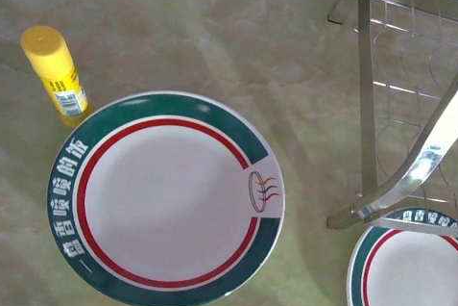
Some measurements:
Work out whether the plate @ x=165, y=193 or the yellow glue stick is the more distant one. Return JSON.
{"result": "plate"}
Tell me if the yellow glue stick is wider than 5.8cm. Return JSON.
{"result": false}
